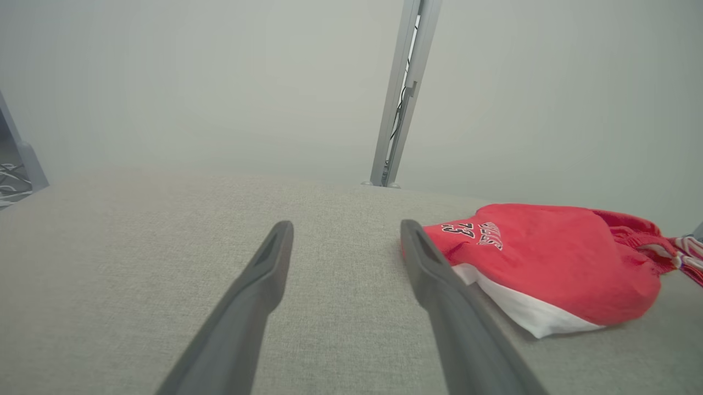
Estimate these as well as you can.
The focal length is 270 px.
Query: Looking at this photo, what's the depth of the spot at pixel (606, 35)?
A: 47.7 inches
B: 70.6 inches
C: 32.2 inches
D: 21.8 inches
Result: D
Query: What's the straight distance from the spot at pixel (565, 242) over to the spot at pixel (606, 35)?
A: 104.5 inches
B: 50.3 inches
C: 24.2 inches
D: 11.7 inches
Result: C
Query: distance from camera to the spot at pixel (565, 242)?
A: 7.1 inches
B: 9.9 inches
Result: B
Query: Tell me the distance from the camera to the spot at pixel (445, 92).
A: 24.6 inches
B: 7.5 inches
C: 13.6 inches
Result: A
Query: how far away is the spot at pixel (170, 133) from the camera in this shot
A: 17.0 inches
B: 26.2 inches
C: 40.4 inches
D: 62.3 inches
Result: B
Query: What is the depth value of the spot at pixel (126, 311)?
A: 14.8 inches
B: 10.5 inches
C: 7.4 inches
Result: C
Query: What's the z-distance of the spot at pixel (620, 45) from the camera?
A: 22.1 inches
B: 33.8 inches
Result: A
